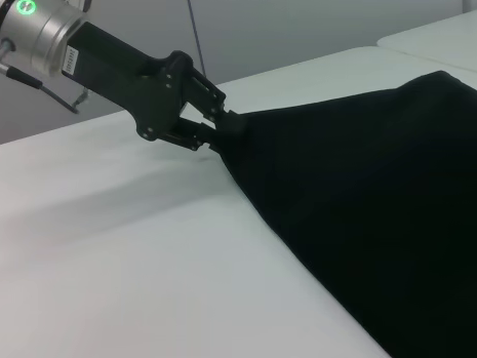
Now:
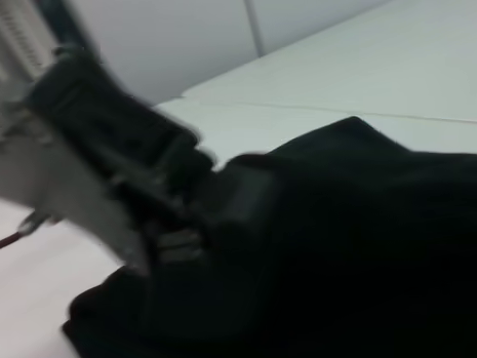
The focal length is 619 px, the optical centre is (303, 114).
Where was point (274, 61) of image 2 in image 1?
out of view
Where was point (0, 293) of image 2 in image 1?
[193, 224]
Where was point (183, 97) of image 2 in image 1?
[376, 46]
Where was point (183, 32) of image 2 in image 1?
out of view
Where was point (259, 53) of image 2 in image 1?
[463, 8]
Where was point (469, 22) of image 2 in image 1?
out of view
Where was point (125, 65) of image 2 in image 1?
[324, 2]
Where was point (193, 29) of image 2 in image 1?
out of view
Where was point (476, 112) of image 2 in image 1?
out of view
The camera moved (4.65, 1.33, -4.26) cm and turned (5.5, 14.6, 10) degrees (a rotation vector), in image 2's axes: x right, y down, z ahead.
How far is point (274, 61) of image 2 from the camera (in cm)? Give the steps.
Same point in image 1: out of view, so can't triangulate
Estimated depth ≈ 95.0 cm
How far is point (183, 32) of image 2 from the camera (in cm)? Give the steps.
Same point in image 1: out of view, so can't triangulate
Estimated depth ≈ 95.3 cm
